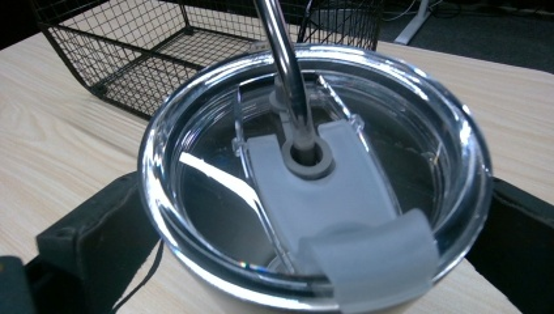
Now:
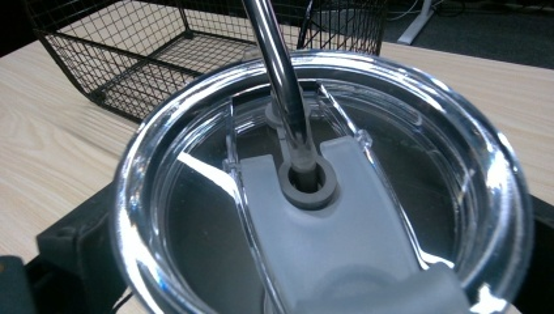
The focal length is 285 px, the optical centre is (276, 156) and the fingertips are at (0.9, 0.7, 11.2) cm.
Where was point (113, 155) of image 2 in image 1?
[115, 146]
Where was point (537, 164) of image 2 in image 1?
[522, 159]
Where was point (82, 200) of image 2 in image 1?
[85, 194]
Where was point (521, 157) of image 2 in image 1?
[507, 152]
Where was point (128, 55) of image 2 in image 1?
[132, 49]
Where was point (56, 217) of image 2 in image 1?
[60, 206]
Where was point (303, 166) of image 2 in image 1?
[303, 144]
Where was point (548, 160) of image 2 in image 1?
[531, 155]
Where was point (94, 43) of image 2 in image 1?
[98, 37]
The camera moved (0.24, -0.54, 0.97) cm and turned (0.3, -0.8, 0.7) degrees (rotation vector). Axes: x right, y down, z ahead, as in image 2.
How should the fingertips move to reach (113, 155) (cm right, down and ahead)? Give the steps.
In image 1: (115, 146)
Lens distortion: small
Corrected for the turn = (115, 146) rotated by (-0.3, 0.8, -0.7) degrees = (120, 149)
Disparity in x = 120 − 113 = 7 px, too small to triangulate
Depth by eye ≈ 30.6 cm
Right of the camera ≈ -17.7 cm
Down from the camera ≈ -0.2 cm
Offset = (right, down, depth) − fingertips = (-17.7, -0.2, 30.6) − (0.9, 0.7, 11.2) = (-18.6, -0.9, 19.4) cm
Between the fingers? no
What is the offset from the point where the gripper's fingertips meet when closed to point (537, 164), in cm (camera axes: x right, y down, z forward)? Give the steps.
In image 1: (522, 159)
Lens distortion: small
Corrected for the turn = (522, 159) rotated by (-0.3, 0.8, -0.7) degrees = (529, 157)
Disparity in x = 529 − 537 = -8 px, too small to triangulate
Depth by eye ≈ 24.8 cm
Right of the camera ≈ 23.0 cm
Down from the camera ≈ 0.7 cm
Offset = (right, down, depth) − fingertips = (23.0, 0.7, 24.8) − (0.9, 0.7, 11.2) = (22.1, 0.0, 13.6) cm
Between the fingers? no
